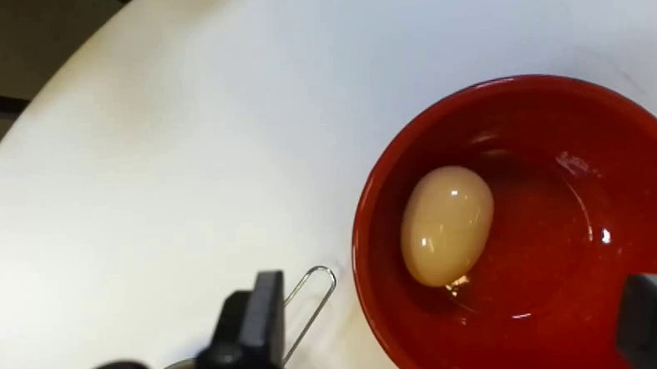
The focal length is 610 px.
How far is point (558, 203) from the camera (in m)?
0.341
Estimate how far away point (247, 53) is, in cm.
34.9
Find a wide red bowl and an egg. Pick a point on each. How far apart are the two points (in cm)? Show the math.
Wide red bowl: at (576, 310), depth ≈ 33.6 cm
Egg: at (448, 226), depth ≈ 32.1 cm
Gap in the image plane ≈ 8.6 cm
Depth gap = 33.6 - 32.1 = 1.5 cm
Straight-line distance = √(gap in the image plane² + depth gap²) = √(8.6² + 1.5²) = 8.7 cm
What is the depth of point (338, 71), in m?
0.346
